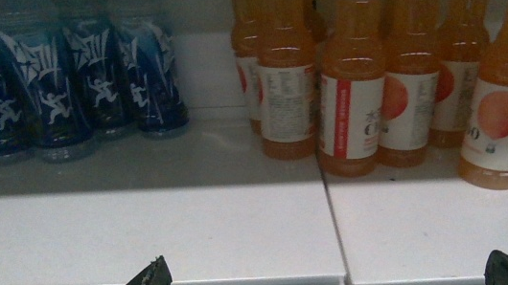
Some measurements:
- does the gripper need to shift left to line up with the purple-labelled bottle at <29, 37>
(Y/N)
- Y
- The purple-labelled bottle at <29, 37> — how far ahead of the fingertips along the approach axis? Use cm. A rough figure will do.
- Roughly 34cm.
